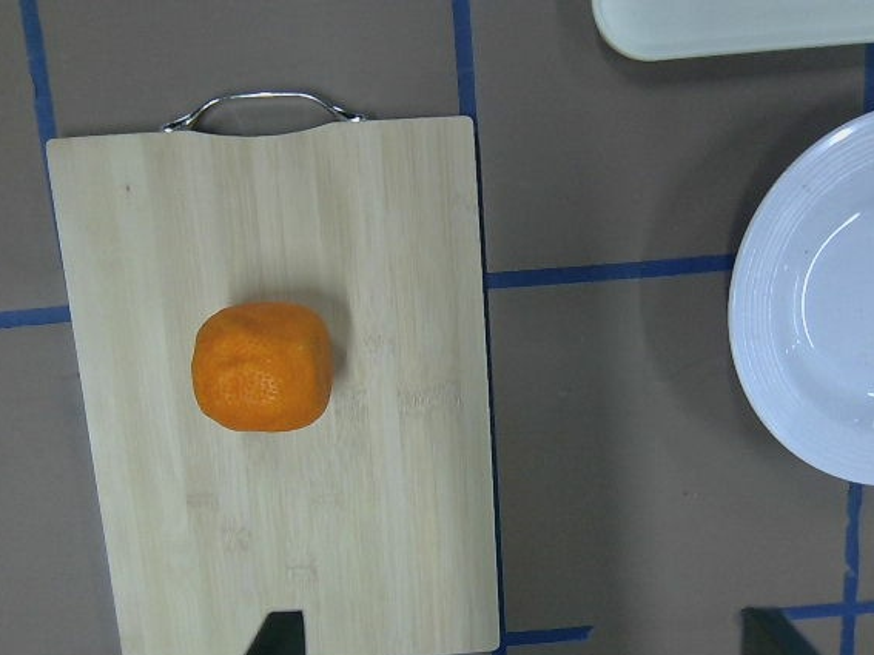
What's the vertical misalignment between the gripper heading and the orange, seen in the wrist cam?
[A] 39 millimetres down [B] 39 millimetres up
B
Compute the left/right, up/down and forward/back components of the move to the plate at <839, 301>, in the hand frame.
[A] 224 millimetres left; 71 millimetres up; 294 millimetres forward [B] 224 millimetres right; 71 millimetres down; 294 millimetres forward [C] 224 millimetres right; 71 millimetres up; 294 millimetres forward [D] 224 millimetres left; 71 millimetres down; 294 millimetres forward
C
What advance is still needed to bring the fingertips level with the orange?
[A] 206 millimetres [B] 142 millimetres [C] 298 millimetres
A
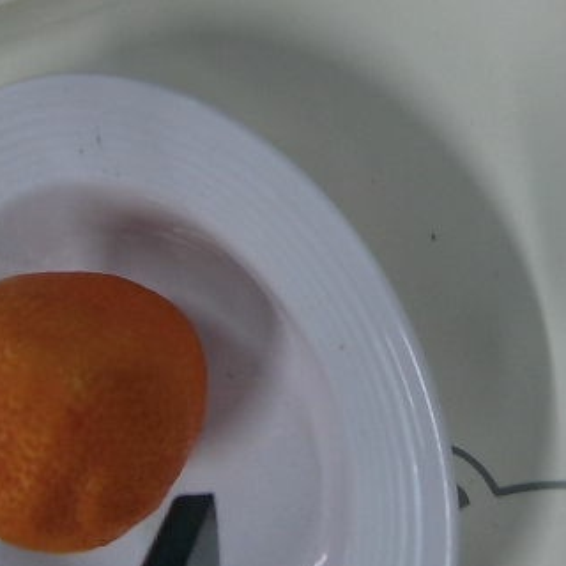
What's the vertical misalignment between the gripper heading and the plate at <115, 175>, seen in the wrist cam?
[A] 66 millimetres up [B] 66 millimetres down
A
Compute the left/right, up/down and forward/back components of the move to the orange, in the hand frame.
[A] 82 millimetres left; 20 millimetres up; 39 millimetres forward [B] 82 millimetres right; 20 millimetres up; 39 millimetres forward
A
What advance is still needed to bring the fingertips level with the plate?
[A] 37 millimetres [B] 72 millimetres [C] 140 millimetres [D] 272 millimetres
B
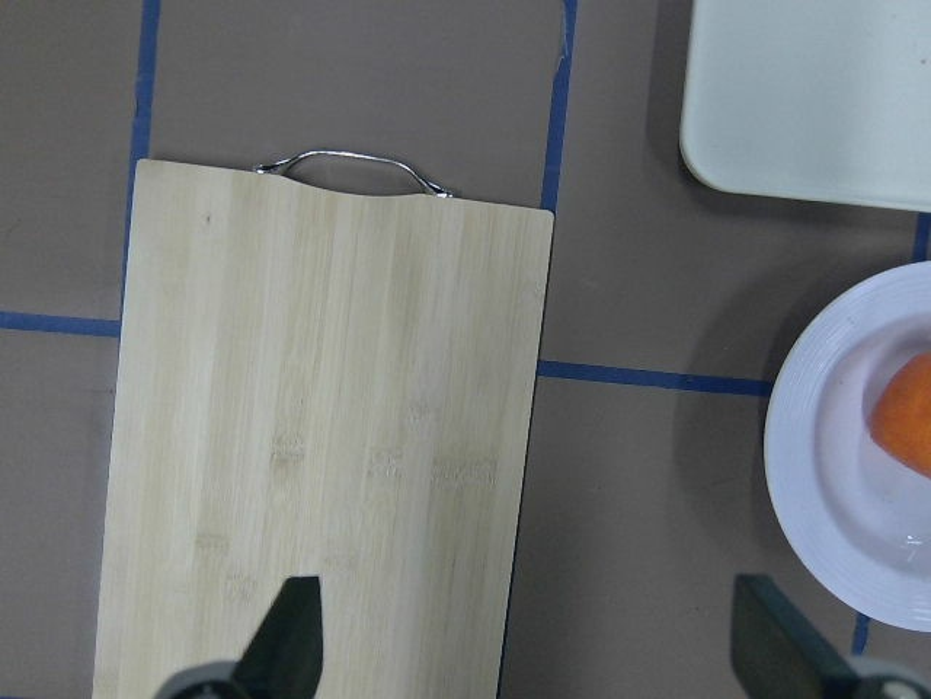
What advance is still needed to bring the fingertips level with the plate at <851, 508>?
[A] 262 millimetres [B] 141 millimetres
A
